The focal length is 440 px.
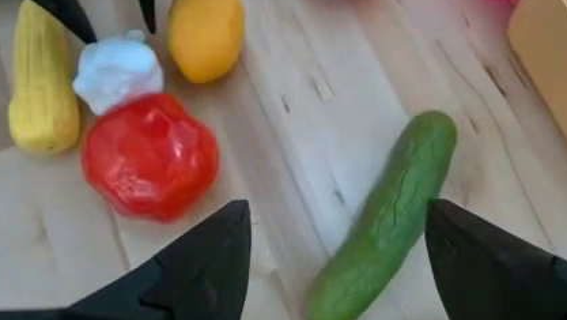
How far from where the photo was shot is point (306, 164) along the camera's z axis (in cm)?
31.2

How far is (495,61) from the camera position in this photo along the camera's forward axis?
34.1 cm

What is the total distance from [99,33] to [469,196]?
11.81 inches

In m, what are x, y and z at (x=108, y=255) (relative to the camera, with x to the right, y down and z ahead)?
(-0.113, 0.062, 0.291)

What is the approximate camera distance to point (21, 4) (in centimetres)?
33.9

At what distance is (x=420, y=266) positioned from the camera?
0.29 metres

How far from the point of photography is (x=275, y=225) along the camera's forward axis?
0.982ft

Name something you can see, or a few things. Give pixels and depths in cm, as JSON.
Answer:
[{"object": "green cucumber", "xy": [386, 218], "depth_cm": 26.4}]

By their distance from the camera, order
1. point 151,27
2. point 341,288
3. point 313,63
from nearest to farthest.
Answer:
point 341,288 → point 151,27 → point 313,63

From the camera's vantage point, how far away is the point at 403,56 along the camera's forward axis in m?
0.34

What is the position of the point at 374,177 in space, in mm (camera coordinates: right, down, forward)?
(65, 12, 311)

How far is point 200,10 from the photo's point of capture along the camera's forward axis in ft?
0.95

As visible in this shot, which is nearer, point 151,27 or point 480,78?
point 151,27

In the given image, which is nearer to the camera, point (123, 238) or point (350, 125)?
point (123, 238)

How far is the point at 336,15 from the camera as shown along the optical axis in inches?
13.67

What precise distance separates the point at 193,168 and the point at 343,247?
102mm

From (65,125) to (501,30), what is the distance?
1.098 feet

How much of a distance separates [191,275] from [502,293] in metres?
0.05
